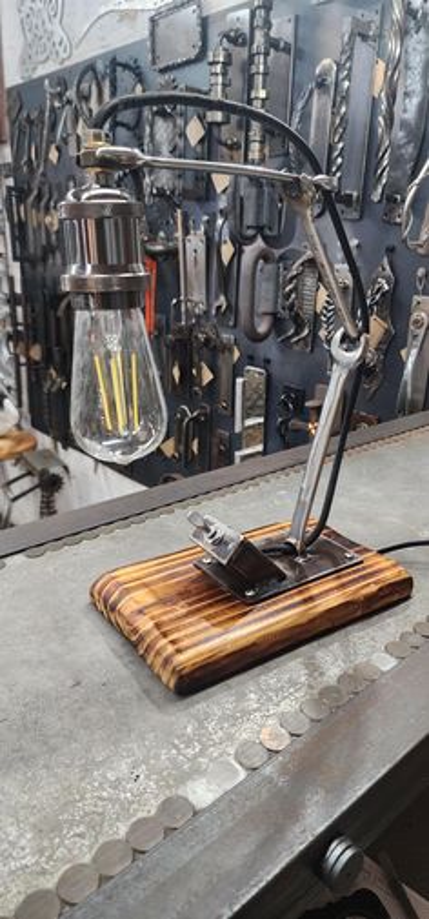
Can you tell me whether the wrench @ <324, 434> or the wooden lamp base is the bigger object?
=> wooden lamp base
Estimate how far from the lens the black power cord @ <329, 208> is. Give it in centimeters.
=> 59.4
What length does the edison light bulb @ <111, 328> have? Give it in centimeters.
=> 18.5
What is the distance between the edison light bulb @ <111, 328> and the black power cord @ <329, 208>, measured point to point? Give it in centimeters.
=> 18.4
